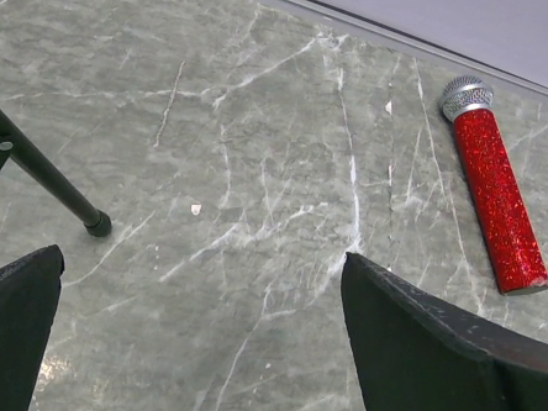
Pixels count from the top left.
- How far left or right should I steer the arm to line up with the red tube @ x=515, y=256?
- right by 26.9 cm
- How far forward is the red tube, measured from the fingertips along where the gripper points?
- 15.9 cm
